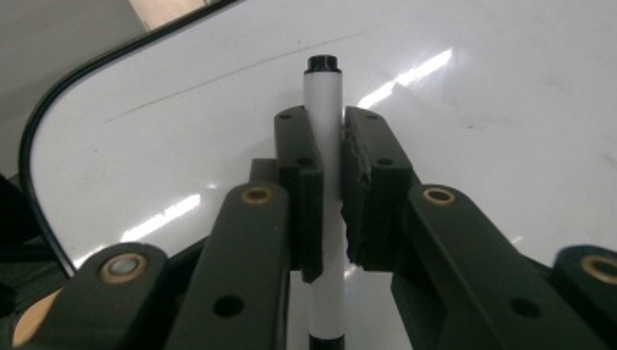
the black cap at (324, 64) depth value = 10.4 cm
estimated depth of the surface at (254, 123) = 11.7 cm
distance between the surface at (139, 234) and the black cap at (324, 64) = 7.2 cm
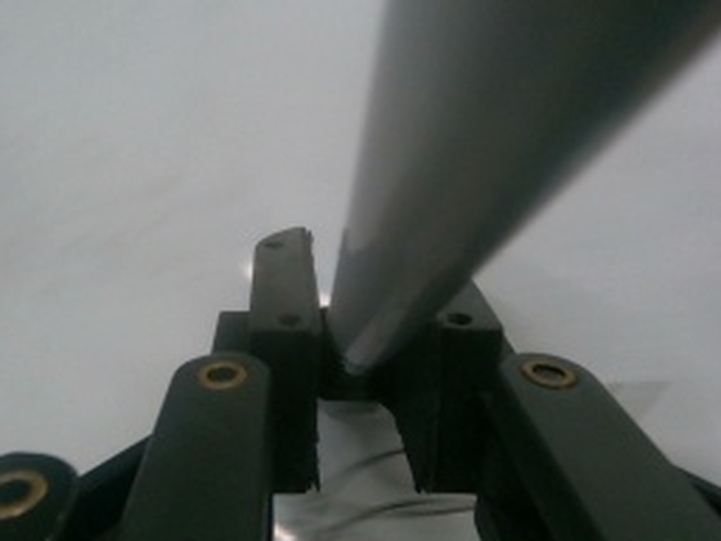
the surface at (500, 306) depth value = 11.5 cm
estimated depth of the surface at (49, 351) = 14.4 cm
distance between the surface at (136, 121) and the surface at (49, 351) = 6.4 cm
